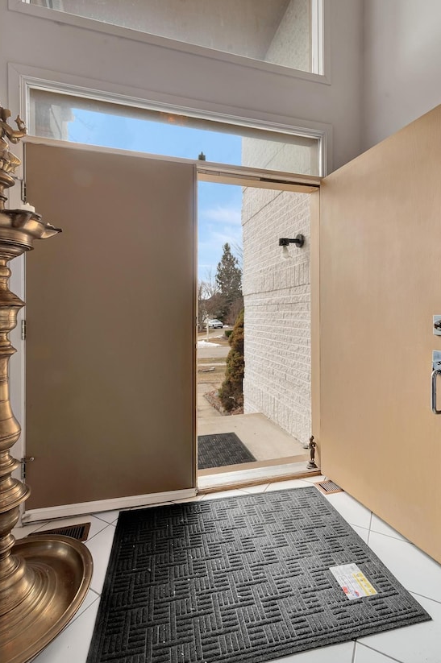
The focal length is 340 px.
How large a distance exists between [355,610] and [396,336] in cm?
116

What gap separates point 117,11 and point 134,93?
0.56 meters

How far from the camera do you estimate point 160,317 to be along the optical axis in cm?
203

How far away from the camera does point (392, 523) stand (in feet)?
5.75

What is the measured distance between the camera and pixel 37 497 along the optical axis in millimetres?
1933

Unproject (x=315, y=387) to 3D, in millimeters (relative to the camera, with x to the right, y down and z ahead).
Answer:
(691, 403, 2446)

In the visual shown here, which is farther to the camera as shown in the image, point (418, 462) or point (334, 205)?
point (334, 205)

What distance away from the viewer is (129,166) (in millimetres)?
1917

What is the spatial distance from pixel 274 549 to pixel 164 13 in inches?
124

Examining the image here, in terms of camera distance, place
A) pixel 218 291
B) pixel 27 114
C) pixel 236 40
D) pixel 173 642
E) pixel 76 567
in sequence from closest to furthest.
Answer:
pixel 173 642, pixel 76 567, pixel 27 114, pixel 236 40, pixel 218 291

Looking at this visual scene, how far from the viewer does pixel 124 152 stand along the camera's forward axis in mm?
1916

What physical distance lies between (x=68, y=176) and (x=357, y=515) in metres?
2.47

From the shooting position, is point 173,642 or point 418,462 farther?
point 418,462

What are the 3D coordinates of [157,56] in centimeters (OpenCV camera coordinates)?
(-38, -166, 197)

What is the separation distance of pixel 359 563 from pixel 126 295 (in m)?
1.77

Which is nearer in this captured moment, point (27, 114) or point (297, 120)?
point (27, 114)

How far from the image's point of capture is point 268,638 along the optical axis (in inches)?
47.9

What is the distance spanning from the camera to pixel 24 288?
6.06 feet

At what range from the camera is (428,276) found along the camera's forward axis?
1.48 m

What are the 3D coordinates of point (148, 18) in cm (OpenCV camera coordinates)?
(-45, -196, 202)

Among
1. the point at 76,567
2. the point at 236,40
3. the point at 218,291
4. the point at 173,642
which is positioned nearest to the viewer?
the point at 173,642

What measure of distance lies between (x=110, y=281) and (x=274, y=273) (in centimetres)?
246

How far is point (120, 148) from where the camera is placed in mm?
1930
